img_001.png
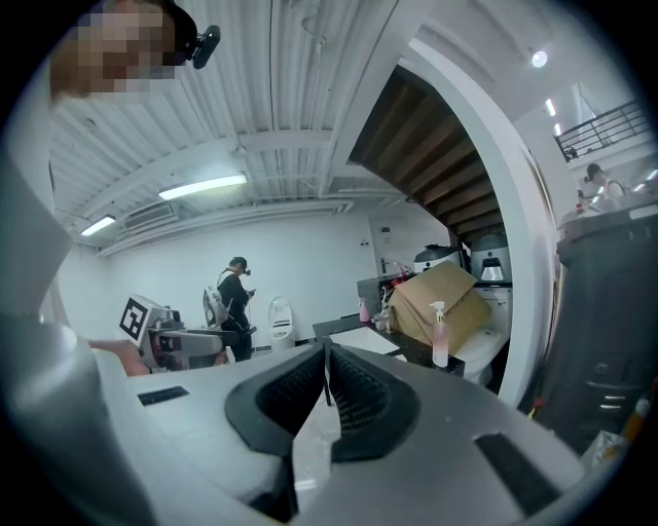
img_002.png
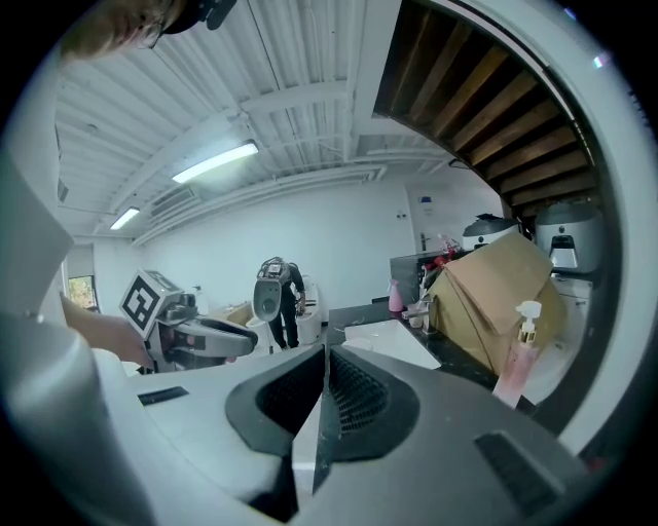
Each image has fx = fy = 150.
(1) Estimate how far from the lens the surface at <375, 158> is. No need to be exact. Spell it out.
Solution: one hundred ninety-four centimetres
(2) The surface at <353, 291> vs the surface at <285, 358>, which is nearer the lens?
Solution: the surface at <285, 358>
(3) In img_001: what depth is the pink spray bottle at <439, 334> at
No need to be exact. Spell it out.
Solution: forty-eight centimetres
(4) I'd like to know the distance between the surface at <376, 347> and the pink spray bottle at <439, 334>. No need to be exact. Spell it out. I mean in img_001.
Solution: thirty-nine centimetres
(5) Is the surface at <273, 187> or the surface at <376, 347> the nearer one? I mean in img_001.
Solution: the surface at <376, 347>
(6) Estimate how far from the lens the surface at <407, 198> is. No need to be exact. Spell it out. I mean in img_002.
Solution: two hundred fifty-seven centimetres
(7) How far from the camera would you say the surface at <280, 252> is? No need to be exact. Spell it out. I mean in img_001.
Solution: two hundred seventy-eight centimetres
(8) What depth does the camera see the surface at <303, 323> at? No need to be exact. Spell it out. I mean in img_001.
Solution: two hundred seventy-five centimetres
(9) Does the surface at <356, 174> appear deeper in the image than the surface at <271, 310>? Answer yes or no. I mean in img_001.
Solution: no
